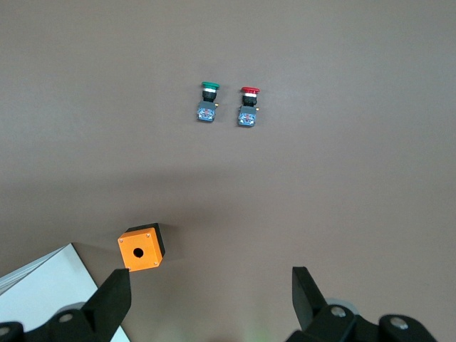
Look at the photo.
Operator: how wide would u say the orange box is
Robot: 8.9cm.
